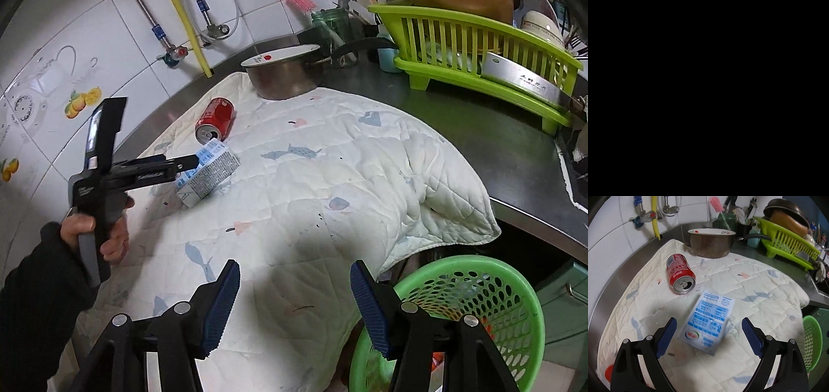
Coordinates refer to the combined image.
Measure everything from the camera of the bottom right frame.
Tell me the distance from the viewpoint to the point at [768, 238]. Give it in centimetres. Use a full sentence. The point at [768, 238] has a depth from the camera of 28 cm.
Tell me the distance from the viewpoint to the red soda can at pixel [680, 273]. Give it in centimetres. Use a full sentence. The red soda can at pixel [680, 273] has a depth from the camera of 19 cm.
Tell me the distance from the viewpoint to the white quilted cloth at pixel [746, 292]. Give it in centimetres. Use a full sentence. The white quilted cloth at pixel [746, 292] has a depth from the camera of 23 cm.
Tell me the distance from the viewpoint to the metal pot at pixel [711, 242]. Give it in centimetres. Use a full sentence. The metal pot at pixel [711, 242] has a depth from the camera of 27 cm.
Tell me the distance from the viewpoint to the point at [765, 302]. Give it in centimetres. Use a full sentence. The point at [765, 302] has a depth from the camera of 21 cm.
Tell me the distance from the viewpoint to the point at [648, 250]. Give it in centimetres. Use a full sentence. The point at [648, 250] has a depth from the camera of 23 cm.
